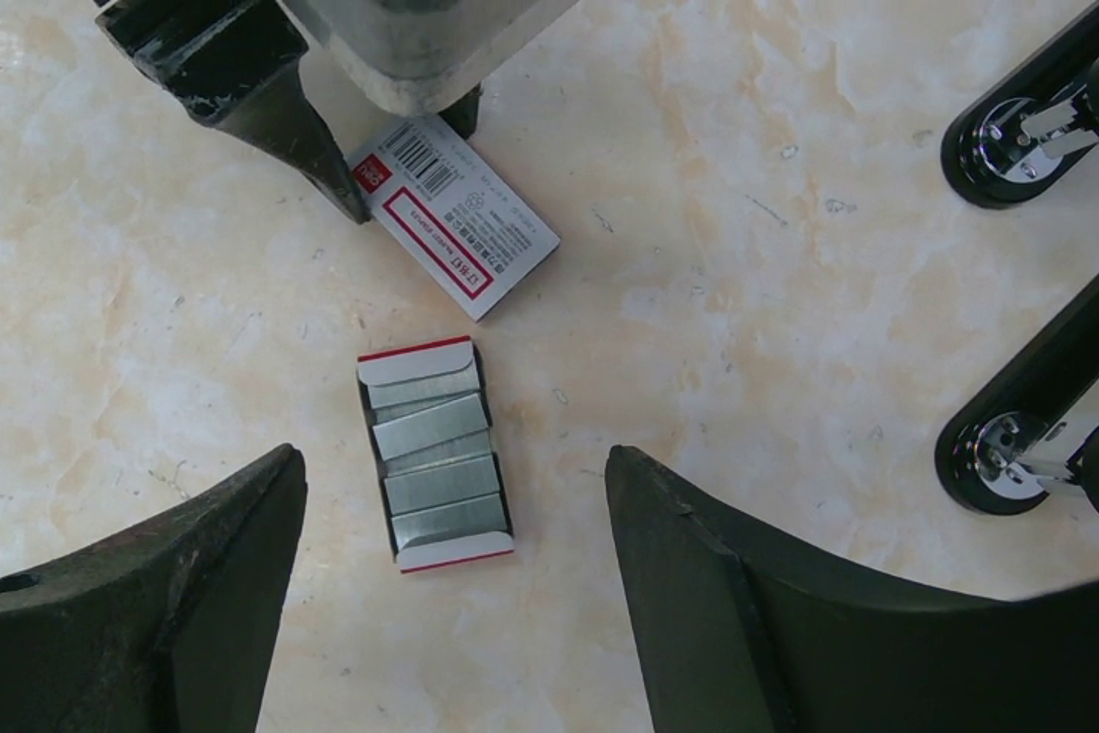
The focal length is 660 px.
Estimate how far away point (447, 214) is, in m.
0.21
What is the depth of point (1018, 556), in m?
0.22
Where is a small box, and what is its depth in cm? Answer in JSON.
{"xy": [420, 381], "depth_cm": 21.4}
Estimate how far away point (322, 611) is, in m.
0.22
